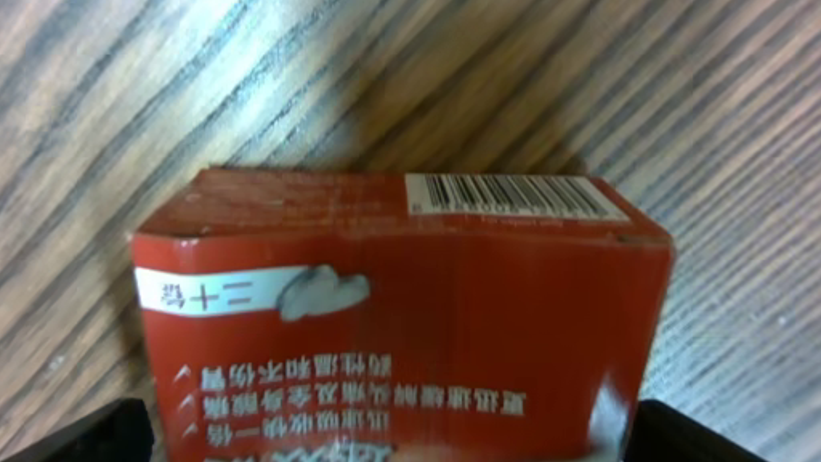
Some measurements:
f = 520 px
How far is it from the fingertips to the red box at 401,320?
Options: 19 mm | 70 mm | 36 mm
36 mm
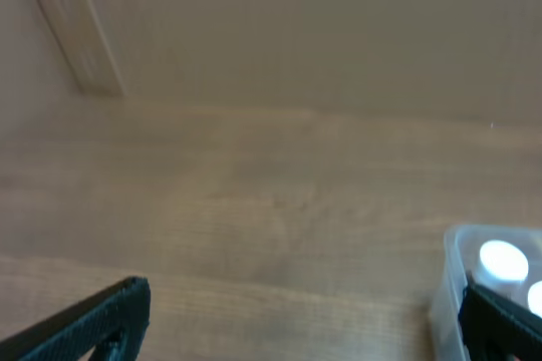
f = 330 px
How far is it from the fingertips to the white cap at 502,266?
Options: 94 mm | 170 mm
170 mm
